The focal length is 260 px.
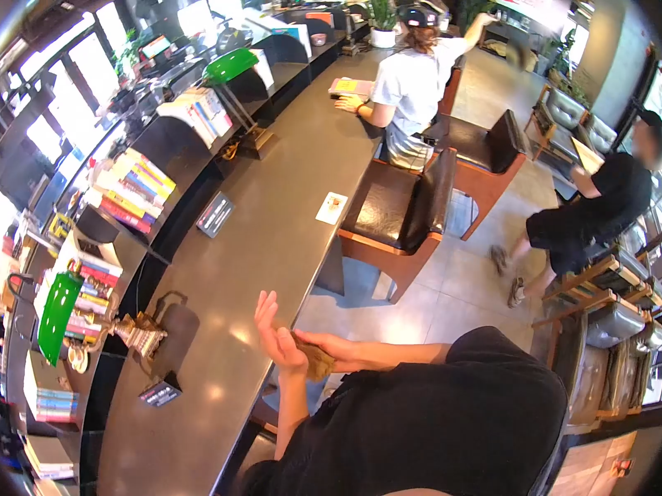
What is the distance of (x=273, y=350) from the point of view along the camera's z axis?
371mm

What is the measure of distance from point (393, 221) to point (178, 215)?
902 mm

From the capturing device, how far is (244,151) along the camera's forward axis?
1.017m

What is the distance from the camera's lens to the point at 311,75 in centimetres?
126.4

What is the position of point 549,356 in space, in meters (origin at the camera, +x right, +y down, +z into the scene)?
(1.362, 0.664, 1.019)

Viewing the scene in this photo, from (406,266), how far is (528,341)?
1.368m

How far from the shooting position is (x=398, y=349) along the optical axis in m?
0.435

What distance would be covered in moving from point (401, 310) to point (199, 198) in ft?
4.328

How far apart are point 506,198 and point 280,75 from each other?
7.364 feet

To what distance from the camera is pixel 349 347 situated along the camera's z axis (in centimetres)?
43.7

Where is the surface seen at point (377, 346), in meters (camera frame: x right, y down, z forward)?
(0.087, 0.182, 0.438)

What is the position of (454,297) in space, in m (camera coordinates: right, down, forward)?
(0.895, 0.354, 1.665)

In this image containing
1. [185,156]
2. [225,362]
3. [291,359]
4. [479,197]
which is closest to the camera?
[291,359]

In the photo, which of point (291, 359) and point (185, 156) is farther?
point (185, 156)

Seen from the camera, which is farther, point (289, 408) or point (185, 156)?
point (185, 156)

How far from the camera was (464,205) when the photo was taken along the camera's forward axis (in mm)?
1782

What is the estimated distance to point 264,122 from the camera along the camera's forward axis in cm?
107.1

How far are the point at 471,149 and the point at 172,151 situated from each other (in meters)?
1.489

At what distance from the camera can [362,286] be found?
1596mm

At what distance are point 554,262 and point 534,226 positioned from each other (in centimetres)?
30.5

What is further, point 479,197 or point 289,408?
point 479,197

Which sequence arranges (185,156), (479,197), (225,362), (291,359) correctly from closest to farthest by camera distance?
(291,359), (225,362), (185,156), (479,197)

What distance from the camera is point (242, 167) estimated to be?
1.018 meters
